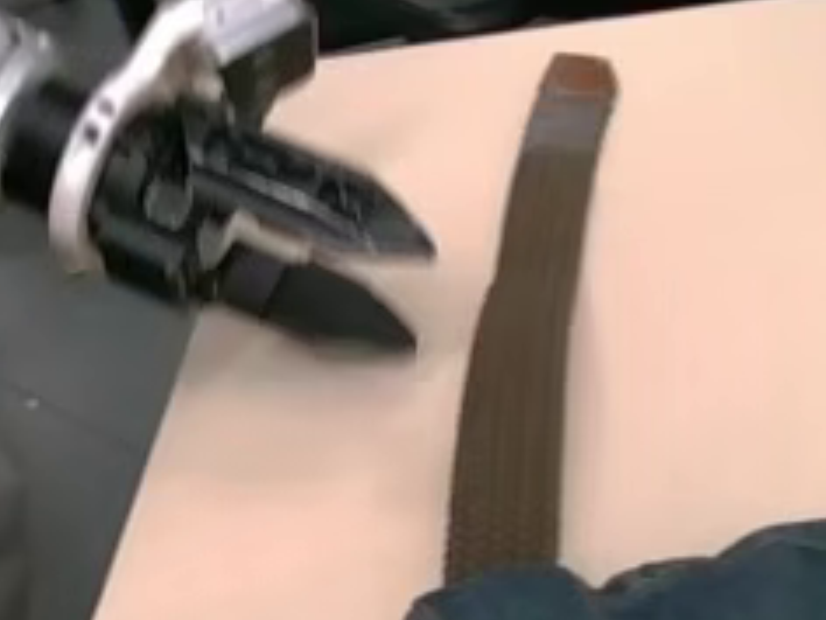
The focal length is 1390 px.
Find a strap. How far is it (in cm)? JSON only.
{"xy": [505, 488], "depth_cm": 37.3}
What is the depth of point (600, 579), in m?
0.38
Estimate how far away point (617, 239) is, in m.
0.50
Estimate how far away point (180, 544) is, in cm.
41.5
